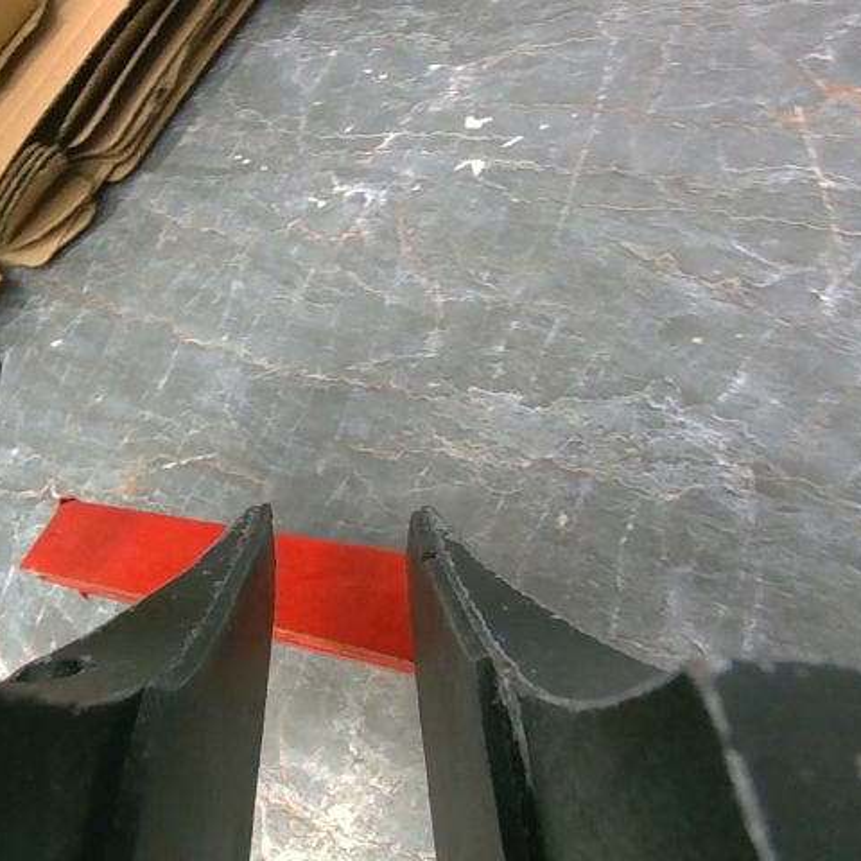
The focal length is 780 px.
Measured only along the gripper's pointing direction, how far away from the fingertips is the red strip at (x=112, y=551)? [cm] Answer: 2.4 centimeters.
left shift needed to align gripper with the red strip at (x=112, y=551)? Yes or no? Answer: Yes.
